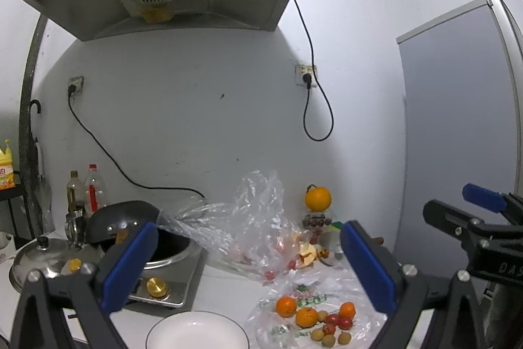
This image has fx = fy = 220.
Relative to the large orange located at (317, 199), the fruit located at (285, 304) is, in the camera's directions, 166 mm to the left, 157 mm down and 352 mm back.
Vertical direction in the photo, the white plate located at (196, 347) to the large orange located at (317, 199): up.
the depth move for the large orange located at (317, 199) to reach the white plate located at (196, 347), relative to the camera, is closer
Compared with the white plate located at (196, 347), the large orange located at (317, 199) sits to the right in the photo.
